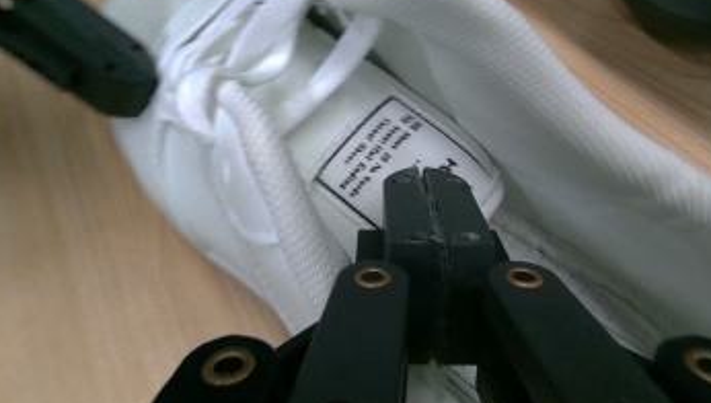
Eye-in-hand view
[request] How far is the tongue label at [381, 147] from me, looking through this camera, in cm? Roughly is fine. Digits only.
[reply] 12
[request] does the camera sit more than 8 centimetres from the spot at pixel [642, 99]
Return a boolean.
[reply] true
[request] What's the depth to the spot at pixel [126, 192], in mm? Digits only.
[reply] 219
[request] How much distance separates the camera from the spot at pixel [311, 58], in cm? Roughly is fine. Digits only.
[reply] 13
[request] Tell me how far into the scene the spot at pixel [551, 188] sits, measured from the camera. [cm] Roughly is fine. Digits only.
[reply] 12
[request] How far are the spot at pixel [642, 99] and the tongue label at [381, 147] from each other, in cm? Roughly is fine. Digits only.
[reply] 12
